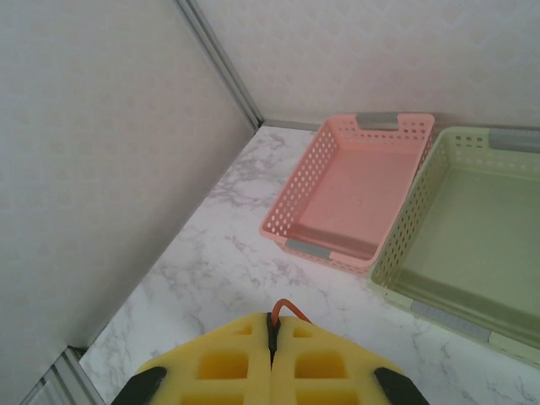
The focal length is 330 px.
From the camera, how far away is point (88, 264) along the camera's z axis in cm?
71.4

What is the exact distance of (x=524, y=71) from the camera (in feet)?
1.525

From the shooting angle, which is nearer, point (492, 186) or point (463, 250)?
point (463, 250)

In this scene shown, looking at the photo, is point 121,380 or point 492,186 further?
point 121,380

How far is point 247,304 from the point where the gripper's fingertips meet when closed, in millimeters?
517

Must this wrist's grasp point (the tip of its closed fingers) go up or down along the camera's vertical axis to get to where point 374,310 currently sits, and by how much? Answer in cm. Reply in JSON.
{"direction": "down", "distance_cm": 11.8}

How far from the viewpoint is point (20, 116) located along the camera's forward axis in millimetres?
568

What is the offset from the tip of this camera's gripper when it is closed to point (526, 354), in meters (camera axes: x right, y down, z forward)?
(0.246, 0.109, 0.225)

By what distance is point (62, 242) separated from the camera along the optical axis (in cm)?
66.5

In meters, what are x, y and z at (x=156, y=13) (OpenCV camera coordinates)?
(-0.241, -0.408, 0.700)

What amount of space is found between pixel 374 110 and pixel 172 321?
1.917ft

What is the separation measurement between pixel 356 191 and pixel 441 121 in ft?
0.671

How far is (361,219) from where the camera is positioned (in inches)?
22.89

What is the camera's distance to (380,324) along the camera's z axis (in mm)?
469

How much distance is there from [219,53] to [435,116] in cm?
51.6

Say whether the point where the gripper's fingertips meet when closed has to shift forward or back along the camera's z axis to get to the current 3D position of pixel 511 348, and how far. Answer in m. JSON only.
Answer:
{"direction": "forward", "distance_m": 0.232}

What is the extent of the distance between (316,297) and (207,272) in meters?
0.247

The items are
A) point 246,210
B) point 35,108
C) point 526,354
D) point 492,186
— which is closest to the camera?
point 526,354

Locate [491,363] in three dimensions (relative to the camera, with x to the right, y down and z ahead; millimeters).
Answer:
(260, 186, 388)

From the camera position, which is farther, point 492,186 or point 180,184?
point 180,184

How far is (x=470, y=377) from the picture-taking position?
389mm

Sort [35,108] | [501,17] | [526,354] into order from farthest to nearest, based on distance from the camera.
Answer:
[35,108] → [501,17] → [526,354]

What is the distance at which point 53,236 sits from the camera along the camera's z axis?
651 millimetres

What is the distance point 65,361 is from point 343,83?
0.824 metres

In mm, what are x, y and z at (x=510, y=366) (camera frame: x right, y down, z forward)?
(275, 185, 379)

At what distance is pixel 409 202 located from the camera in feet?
1.566

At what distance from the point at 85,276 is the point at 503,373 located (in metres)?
0.748
